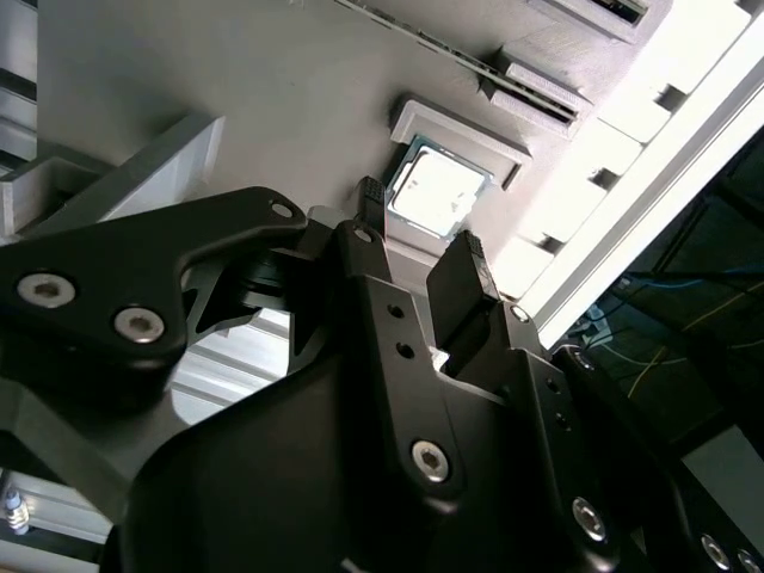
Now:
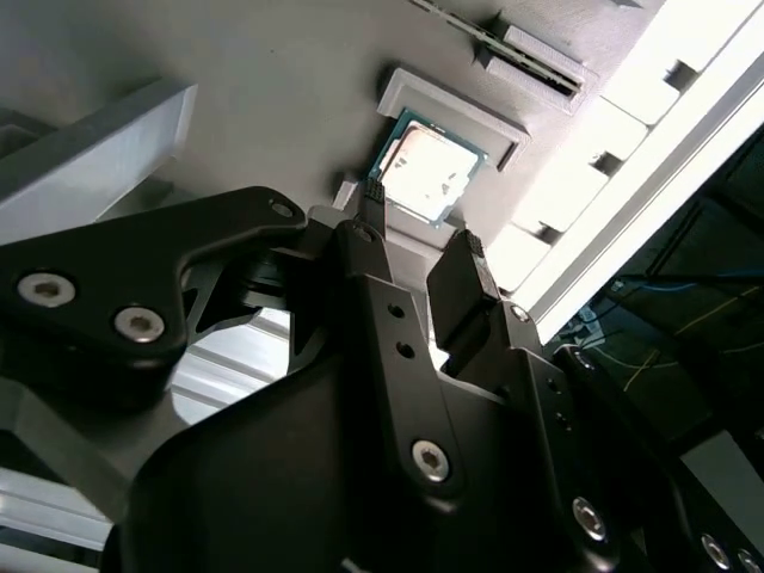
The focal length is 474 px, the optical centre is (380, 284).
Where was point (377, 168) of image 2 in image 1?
[391, 190]
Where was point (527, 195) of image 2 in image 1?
[530, 209]
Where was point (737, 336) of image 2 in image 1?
[745, 331]
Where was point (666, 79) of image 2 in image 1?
[658, 100]
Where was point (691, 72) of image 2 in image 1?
[681, 94]
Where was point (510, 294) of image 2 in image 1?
[516, 301]
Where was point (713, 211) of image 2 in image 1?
[718, 208]
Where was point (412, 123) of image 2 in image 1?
[423, 148]
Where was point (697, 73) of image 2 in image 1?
[686, 95]
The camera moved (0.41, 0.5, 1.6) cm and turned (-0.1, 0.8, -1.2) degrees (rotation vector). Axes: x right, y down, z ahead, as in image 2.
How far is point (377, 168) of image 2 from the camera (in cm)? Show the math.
Same point in image 1: (391, 190)
Lens distortion: small
With the camera's turn undone = (391, 190) rotated by (0.1, -0.8, 1.2) degrees = (386, 189)
Disparity in y = 189 - 168 = 21 px
Pixels from centre = 189 - 284 = -95 px
Depth = (focal length · move down - pixels from centre · move ahead) / disparity = (474 · 0.5 - (-95) · 1.6) / 21 = (237 - (-152)) / 21 = 389 / 21 = 18.5 cm
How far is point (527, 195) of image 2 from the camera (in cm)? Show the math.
Same point in image 1: (530, 209)
Lens distortion: small
With the camera's turn undone = (530, 209) rotated by (0.1, -0.8, 1.2) degrees = (524, 212)
Disparity in y = 212 - 195 = 17 px
Pixels from centre = 212 - 284 = -72 px
Depth = (focal length · move down - pixels from centre · move ahead) / disparity = (474 · 0.5 - (-72) · 1.6) / 17 = (237 - (-115.2)) / 17 = 352.2 / 17 = 20.7 cm
